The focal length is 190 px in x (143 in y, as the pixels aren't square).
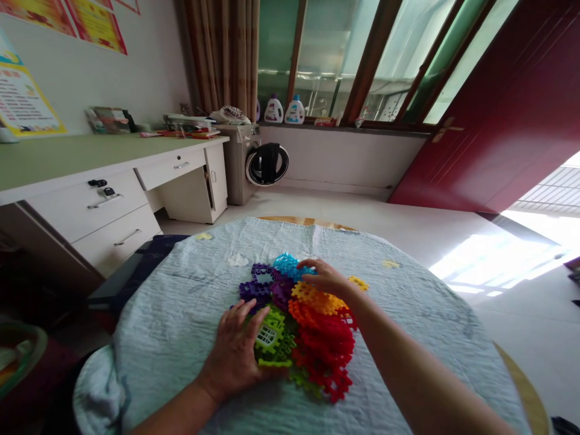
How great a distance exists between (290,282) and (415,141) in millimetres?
2330

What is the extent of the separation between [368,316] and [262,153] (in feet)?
5.248

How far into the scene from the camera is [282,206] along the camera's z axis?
1886 mm

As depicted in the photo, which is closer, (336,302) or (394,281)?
(336,302)

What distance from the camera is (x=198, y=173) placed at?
110.2 cm

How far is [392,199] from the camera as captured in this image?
227.6 cm

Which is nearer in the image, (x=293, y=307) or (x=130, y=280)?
(x=293, y=307)

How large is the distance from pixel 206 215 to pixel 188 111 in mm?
1314

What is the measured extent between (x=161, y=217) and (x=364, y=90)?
228.5cm

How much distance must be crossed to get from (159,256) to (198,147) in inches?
30.15

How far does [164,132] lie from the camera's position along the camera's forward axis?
1009 millimetres

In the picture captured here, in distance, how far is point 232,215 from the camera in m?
1.634

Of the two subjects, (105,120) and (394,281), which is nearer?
(394,281)

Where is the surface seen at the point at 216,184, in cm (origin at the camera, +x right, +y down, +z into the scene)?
(-50.6, -30.3, 122.8)

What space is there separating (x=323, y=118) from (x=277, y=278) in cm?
206.5

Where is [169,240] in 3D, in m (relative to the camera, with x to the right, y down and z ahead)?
(-0.397, 0.101, 0.583)

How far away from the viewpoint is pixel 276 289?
43.1 cm

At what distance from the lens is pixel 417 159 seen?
1.927 metres

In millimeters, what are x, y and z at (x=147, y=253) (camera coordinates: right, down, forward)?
(-429, 144, 529)

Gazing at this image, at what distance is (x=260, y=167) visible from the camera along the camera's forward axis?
172.8 cm

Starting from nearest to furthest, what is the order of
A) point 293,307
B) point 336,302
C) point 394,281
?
point 293,307 < point 336,302 < point 394,281

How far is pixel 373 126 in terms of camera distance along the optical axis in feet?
6.262

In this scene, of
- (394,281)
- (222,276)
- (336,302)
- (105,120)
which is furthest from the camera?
(105,120)
